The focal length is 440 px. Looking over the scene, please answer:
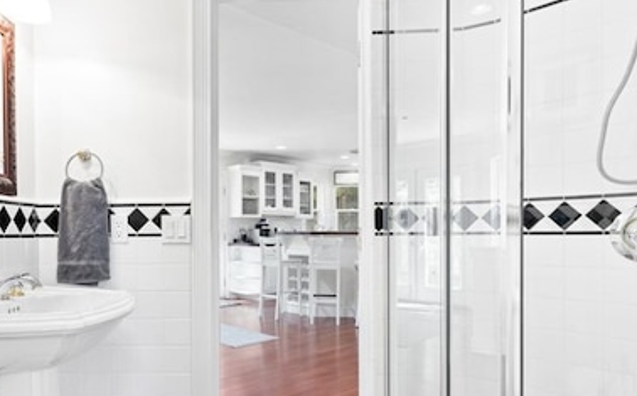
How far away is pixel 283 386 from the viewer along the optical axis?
9.49ft

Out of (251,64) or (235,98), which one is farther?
(235,98)

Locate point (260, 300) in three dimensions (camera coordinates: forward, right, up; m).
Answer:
(6.29, -0.87, -1.51)

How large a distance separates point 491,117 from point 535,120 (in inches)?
24.9

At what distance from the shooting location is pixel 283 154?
7584 mm

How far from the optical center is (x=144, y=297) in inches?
65.6

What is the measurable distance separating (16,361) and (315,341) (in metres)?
3.44

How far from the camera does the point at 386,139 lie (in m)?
1.88

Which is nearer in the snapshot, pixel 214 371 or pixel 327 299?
pixel 214 371

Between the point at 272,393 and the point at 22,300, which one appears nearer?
the point at 22,300

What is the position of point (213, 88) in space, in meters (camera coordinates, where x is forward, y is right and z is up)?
(1.77, -0.43, 0.43)

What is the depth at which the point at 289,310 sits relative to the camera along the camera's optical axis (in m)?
5.71

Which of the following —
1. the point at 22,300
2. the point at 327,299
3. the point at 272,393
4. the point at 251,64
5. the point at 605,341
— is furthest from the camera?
the point at 327,299

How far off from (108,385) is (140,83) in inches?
47.6

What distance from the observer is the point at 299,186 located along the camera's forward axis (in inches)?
318

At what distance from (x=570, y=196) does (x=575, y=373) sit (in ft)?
1.98

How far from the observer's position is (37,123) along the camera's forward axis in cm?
169

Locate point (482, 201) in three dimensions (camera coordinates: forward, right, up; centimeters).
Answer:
(124, 42, -2)

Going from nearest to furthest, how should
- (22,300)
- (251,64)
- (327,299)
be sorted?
(22,300) < (251,64) < (327,299)

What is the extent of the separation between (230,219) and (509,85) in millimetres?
6393

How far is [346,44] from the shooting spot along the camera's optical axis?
3.32 meters

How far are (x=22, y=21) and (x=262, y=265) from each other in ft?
17.2

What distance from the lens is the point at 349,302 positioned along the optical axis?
5.65 meters
